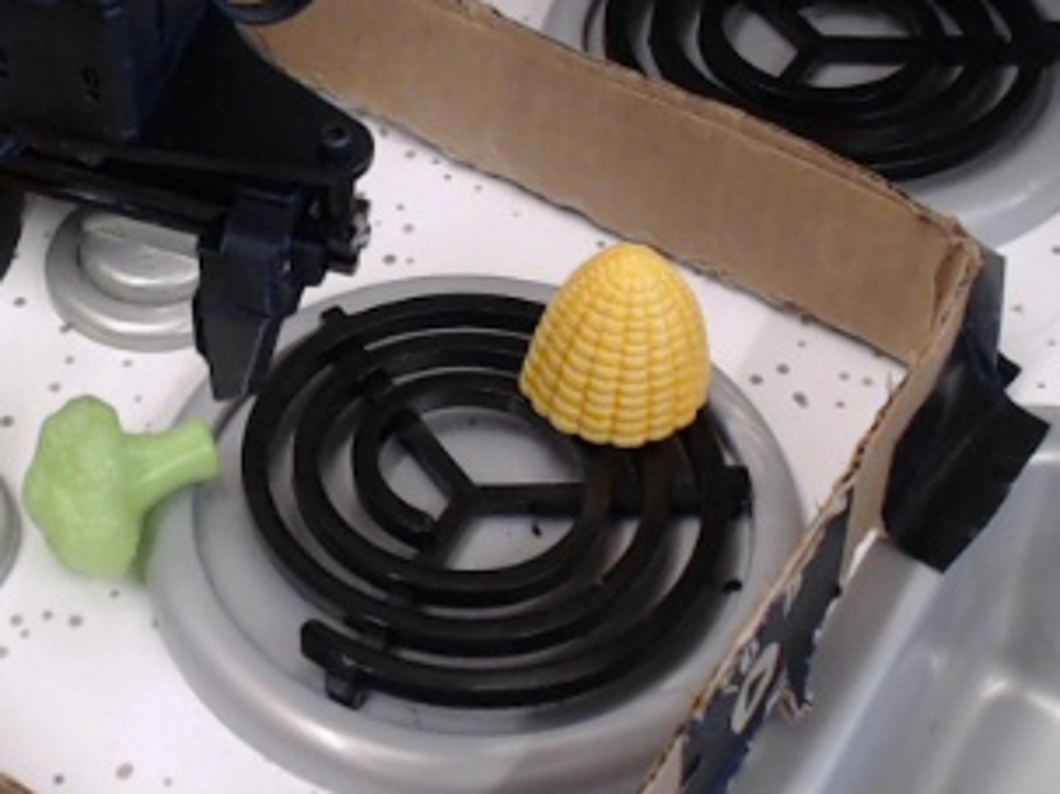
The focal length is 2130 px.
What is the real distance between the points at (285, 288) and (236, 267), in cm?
1.2
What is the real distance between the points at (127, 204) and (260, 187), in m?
0.028
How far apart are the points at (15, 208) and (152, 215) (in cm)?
5.3
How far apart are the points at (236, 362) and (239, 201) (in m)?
0.037
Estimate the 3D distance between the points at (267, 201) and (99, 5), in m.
0.050
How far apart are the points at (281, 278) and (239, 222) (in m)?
0.013
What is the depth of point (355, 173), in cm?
34.5
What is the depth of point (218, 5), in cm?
36.8
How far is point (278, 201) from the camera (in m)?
0.355
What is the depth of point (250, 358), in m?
0.381
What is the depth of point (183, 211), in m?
0.369
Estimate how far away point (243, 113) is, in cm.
35.3
